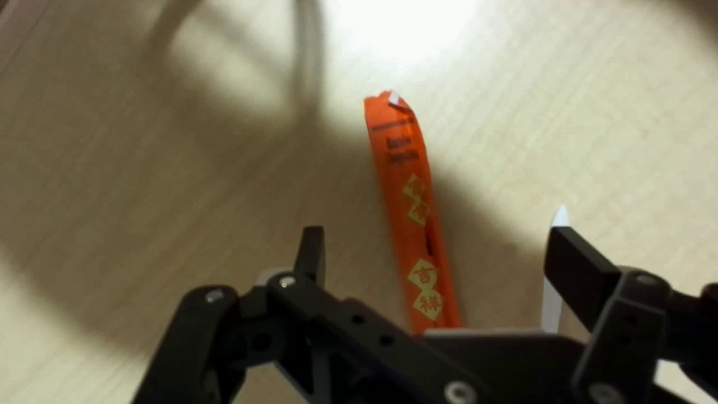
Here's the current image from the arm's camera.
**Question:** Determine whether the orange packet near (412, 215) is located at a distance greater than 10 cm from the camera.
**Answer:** yes

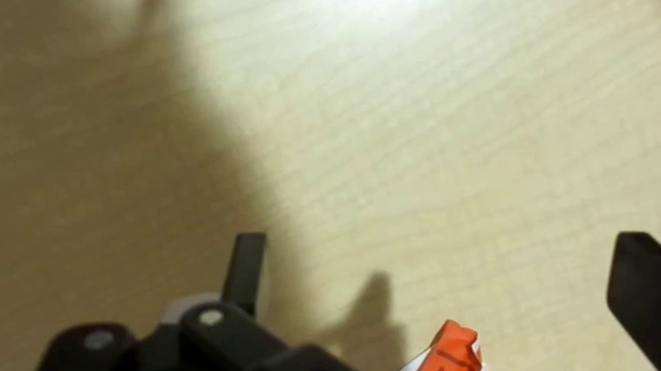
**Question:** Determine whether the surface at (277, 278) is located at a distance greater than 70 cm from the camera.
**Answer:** no

